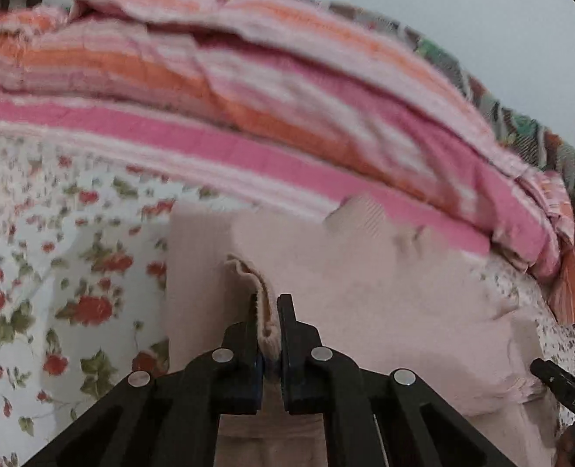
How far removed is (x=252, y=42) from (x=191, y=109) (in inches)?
4.35

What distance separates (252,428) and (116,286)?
0.108 m

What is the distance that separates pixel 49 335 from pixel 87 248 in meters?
0.068

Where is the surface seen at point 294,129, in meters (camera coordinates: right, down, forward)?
(0.009, -0.120, 0.296)

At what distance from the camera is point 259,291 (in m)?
0.115

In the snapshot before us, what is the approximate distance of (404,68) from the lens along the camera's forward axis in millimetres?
271

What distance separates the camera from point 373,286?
8.46 inches

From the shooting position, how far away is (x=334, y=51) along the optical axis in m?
0.247

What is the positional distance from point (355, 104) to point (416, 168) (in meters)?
0.116

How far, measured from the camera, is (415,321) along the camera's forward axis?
0.198 meters

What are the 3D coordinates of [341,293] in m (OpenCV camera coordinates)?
(0.042, 0.045, 0.199)

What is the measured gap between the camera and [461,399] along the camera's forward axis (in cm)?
14.1

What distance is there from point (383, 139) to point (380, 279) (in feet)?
0.562

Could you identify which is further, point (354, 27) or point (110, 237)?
point (354, 27)

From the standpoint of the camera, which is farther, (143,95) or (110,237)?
(143,95)

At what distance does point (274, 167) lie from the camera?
0.289 metres

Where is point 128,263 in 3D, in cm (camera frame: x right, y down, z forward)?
(-10.0, 1.9, 14.7)

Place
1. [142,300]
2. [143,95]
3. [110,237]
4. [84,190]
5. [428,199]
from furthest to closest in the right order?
[428,199] > [143,95] > [84,190] > [110,237] > [142,300]

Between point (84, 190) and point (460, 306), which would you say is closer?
point (84, 190)

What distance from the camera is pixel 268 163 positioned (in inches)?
11.44

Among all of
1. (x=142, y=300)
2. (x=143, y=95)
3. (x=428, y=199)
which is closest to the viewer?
(x=142, y=300)

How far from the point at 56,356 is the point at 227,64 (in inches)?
12.02

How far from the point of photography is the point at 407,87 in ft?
0.864
